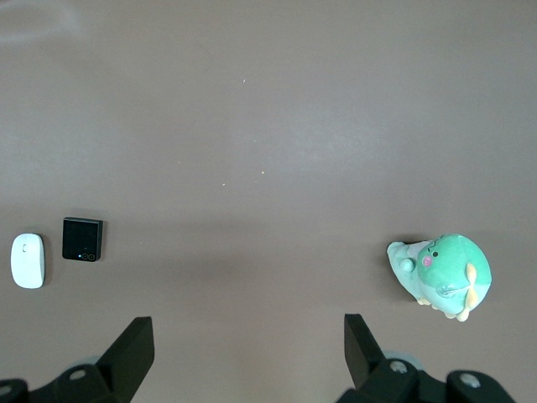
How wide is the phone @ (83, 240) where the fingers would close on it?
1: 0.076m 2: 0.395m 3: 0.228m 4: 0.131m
1
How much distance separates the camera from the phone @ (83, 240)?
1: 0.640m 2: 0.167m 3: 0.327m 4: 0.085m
1
